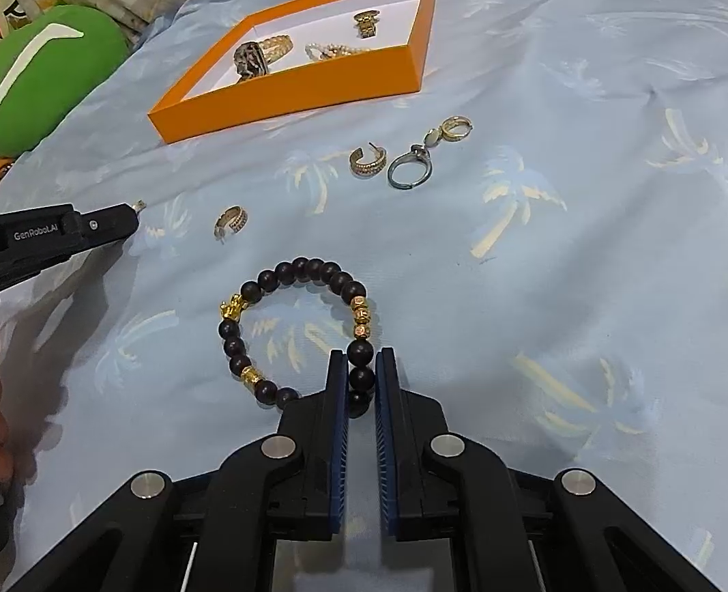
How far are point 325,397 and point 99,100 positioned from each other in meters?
0.638

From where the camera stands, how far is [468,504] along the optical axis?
0.065 metres

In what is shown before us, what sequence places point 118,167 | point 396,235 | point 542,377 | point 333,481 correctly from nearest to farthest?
point 333,481 → point 542,377 → point 396,235 → point 118,167

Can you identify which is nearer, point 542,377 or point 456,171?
point 542,377

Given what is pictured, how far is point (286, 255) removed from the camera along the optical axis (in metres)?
0.176

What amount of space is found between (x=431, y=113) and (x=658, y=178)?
0.399 feet

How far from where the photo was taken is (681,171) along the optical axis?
0.134 metres

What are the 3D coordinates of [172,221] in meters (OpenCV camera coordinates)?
(-0.108, -0.041, 0.220)

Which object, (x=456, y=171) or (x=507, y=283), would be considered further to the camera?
(x=456, y=171)

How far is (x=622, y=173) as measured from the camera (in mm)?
145

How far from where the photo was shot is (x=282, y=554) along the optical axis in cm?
10.4

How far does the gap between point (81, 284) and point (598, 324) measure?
26.4 centimetres

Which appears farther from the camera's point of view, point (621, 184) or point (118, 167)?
point (118, 167)

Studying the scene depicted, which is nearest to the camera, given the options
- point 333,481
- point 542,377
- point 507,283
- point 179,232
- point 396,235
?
point 333,481

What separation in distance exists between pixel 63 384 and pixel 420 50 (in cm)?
28.4

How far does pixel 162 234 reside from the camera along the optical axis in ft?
0.712

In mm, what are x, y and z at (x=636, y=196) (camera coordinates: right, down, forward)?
(106, -37, 137)

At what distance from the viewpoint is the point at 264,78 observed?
0.770ft

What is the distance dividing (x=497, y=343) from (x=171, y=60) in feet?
1.884

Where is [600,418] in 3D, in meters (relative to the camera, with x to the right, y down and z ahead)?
(0.065, 0.035, 0.101)

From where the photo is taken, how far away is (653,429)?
0.093 m

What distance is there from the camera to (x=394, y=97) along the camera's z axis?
0.758ft

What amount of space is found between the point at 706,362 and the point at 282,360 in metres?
0.141
